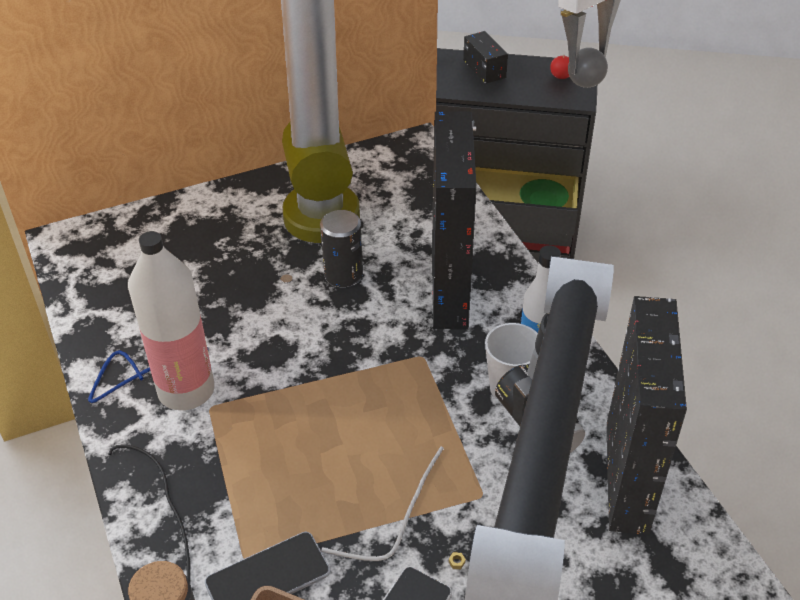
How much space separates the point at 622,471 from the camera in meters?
1.346

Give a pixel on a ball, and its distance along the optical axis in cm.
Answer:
(589, 68), 174.8 cm

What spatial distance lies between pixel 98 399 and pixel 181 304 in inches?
10.48

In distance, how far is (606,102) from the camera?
146.82 inches

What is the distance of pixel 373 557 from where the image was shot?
4.602 ft

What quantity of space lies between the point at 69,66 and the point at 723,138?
2.496 m

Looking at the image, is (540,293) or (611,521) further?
(540,293)

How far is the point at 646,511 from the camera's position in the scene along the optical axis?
1.391 metres

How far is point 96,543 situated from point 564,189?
5.183 ft

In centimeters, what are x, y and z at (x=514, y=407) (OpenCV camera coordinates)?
(15.3, 14.3, 139.8)

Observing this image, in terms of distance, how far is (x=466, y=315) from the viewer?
1675 millimetres

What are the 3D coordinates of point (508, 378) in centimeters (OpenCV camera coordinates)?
(14.8, 10.7, 143.1)

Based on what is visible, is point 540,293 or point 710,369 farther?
point 710,369

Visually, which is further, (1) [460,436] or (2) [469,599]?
(1) [460,436]

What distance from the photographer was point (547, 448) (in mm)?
956

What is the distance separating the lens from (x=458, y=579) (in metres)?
1.385

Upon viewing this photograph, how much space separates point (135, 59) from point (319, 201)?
0.384 metres

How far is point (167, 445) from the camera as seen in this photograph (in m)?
1.542
